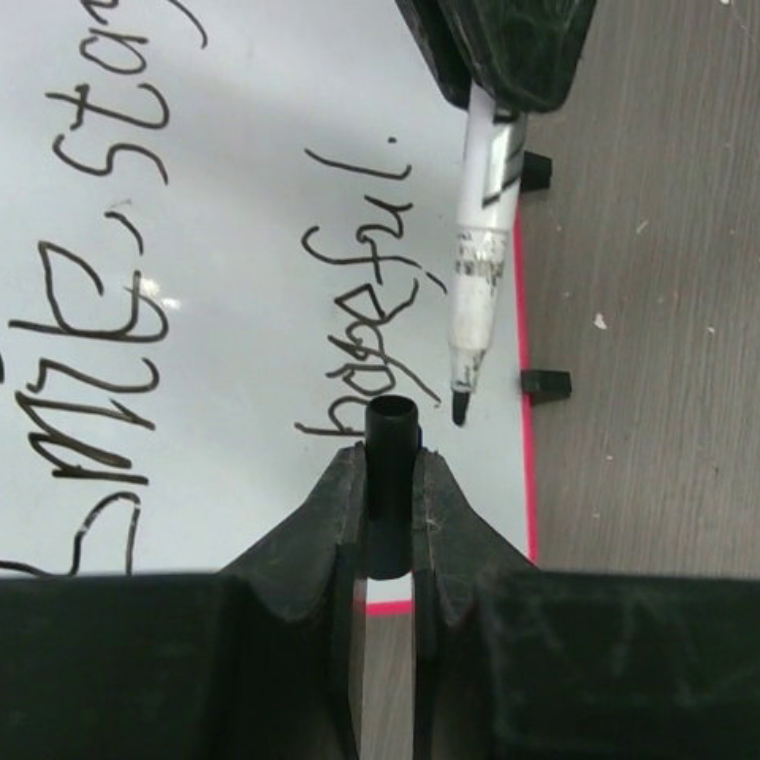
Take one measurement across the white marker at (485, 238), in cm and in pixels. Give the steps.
Real size ≈ 4.9 cm
Endpoints: (469, 400), (498, 110)
Size in pixels = √((498 − 469)² + (400 − 110)²) = 291 px
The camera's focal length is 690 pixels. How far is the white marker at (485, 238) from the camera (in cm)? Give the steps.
Depth = focal length × real size ÷ size in pixels = 690 × 4.9 ÷ 291 = 11.6 cm
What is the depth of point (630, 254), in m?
0.42
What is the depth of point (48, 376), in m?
0.27
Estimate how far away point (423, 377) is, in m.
0.37
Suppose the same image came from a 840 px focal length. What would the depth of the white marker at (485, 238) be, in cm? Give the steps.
Depth = focal length × real size ÷ size in pixels = 840 × 4.9 ÷ 291 = 14.1 cm
